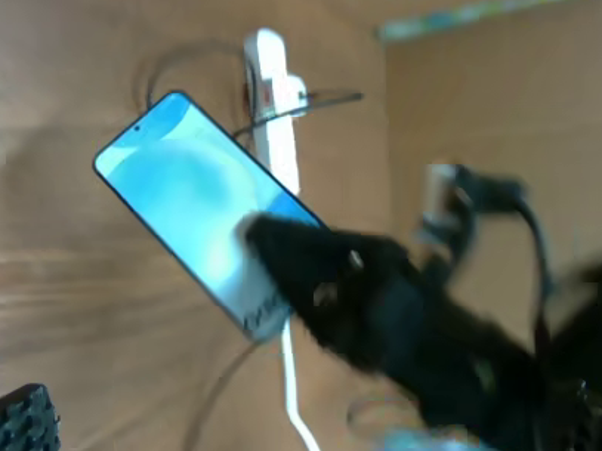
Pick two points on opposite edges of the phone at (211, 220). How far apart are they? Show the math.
Physical span ≈ 7.3 cm
Edge pixels: (175, 254), (266, 170)
Apparent span = √((266 - 175)² + (254 - 170)²) = 124 px
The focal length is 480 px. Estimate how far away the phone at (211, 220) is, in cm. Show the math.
Distance = focal length × physical span / apparent span = 480 × 7.3 / 124 = 28.3 cm
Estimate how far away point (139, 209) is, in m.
0.290
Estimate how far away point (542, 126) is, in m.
0.841
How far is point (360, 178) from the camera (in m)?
0.871
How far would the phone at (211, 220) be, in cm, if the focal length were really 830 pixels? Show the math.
Distance = focal length × physical span / apparent span = 830 × 7.3 / 124 = 48.9 cm
